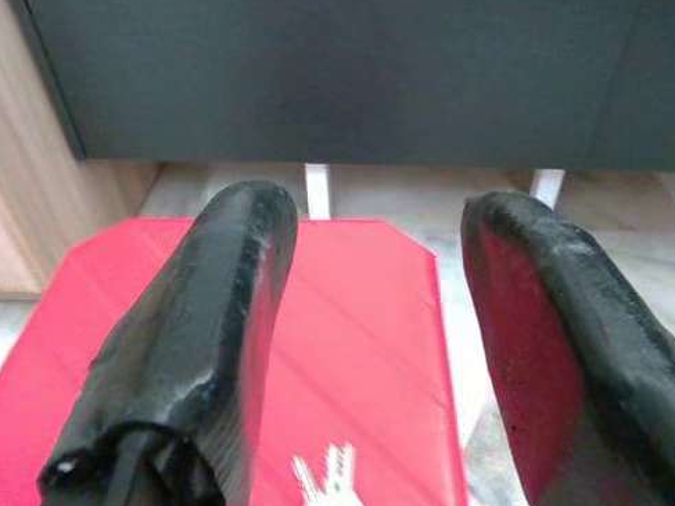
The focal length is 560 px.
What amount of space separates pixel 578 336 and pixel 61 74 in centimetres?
87.6

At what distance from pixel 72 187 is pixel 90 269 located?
55.7 centimetres

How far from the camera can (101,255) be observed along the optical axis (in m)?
0.409

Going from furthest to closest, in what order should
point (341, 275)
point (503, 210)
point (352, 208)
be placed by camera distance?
point (352, 208)
point (341, 275)
point (503, 210)

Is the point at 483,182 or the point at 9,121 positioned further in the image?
the point at 483,182

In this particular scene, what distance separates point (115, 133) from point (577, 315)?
89.1 cm

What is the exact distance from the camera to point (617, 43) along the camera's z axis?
70.2 cm

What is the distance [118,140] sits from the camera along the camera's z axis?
2.821 feet

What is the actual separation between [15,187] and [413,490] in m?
0.699

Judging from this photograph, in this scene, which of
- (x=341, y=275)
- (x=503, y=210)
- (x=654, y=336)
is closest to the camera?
(x=654, y=336)

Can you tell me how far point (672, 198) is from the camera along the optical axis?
3.675 ft

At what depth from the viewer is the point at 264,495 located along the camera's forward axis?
27.8cm

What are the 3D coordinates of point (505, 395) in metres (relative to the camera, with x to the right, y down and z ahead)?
(0.025, 0.021, 0.083)

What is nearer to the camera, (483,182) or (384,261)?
(384,261)

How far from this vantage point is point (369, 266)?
393 mm

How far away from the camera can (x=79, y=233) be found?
0.911 metres

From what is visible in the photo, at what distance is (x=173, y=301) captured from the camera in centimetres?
6.2

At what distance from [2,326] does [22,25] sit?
1.602ft

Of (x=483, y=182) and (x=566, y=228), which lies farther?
(x=483, y=182)

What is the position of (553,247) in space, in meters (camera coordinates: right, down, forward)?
(0.027, -0.001, 0.070)

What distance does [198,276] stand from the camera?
6.4 centimetres

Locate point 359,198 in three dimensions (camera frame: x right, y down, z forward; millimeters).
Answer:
(45, -114, 1168)

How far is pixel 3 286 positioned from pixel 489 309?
3.086ft
